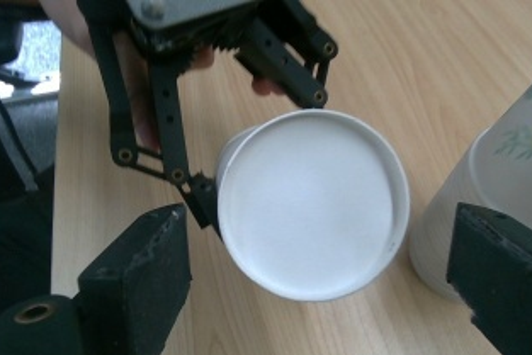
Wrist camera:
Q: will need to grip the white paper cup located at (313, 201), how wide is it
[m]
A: 0.077
